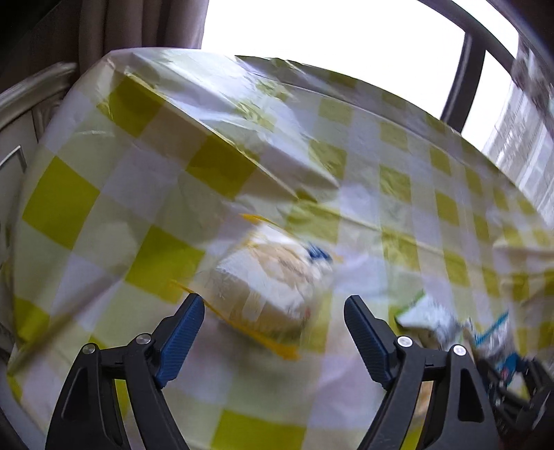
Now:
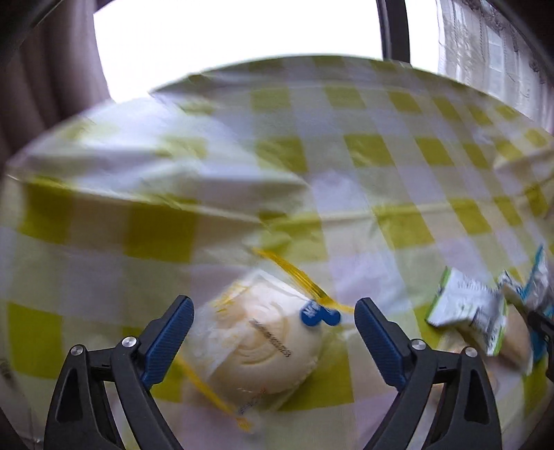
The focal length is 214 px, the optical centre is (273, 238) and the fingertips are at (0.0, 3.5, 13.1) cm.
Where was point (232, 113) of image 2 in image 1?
[301, 107]
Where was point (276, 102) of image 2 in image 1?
[339, 115]
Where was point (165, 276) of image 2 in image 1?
[208, 200]
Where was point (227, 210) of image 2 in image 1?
[276, 177]
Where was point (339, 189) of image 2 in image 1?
[361, 201]
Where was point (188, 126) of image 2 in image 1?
[263, 100]
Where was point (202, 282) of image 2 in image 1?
[236, 219]
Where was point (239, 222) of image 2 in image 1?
[281, 189]
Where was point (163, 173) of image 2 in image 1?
[239, 125]
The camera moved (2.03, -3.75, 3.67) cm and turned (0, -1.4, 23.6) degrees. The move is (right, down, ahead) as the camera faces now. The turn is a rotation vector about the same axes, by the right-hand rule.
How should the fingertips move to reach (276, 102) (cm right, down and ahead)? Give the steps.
In image 1: (339, 115)
Lens distortion: too large to triangulate
Depth ≈ 25.7 cm
Right of the camera ≈ 0.4 cm
Down from the camera ≈ -19.2 cm
From the fingertips = (right, down, depth) - fingertips = (0.4, -19.2, 25.7) - (0.0, 3.5, 13.1) = (0.4, -22.7, 12.6) cm
If I closed now, would that point be between the fingertips? no
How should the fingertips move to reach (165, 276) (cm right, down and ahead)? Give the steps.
In image 1: (208, 200)
Lens distortion: too large to triangulate
Depth ≈ 14.6 cm
Right of the camera ≈ -8.2 cm
Down from the camera ≈ 2.9 cm
From the fingertips = (right, down, depth) - fingertips = (-8.2, 2.9, 14.6) - (0.0, 3.5, 13.1) = (-8.2, -0.6, 1.5) cm
If I closed now, would that point be between the fingertips? no
